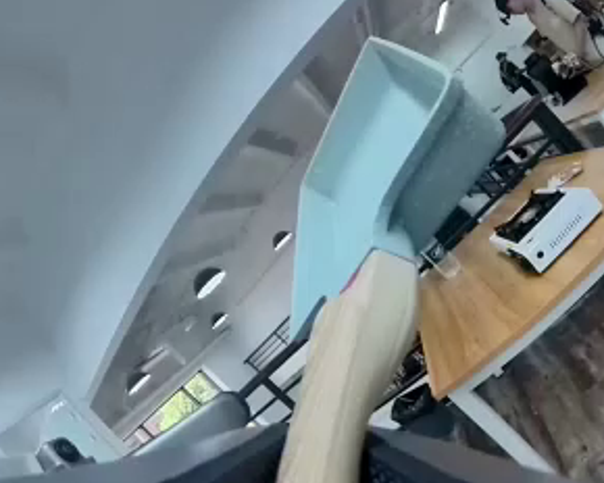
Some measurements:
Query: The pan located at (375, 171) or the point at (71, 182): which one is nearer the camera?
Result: the pan located at (375, 171)
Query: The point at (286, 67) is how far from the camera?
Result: 169.3cm
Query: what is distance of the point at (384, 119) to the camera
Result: 22.8cm
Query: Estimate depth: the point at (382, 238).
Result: 10.7cm
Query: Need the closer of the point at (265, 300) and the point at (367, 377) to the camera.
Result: the point at (367, 377)
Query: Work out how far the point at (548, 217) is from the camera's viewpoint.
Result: 70.8cm
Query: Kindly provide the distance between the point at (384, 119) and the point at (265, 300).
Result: 714.5cm
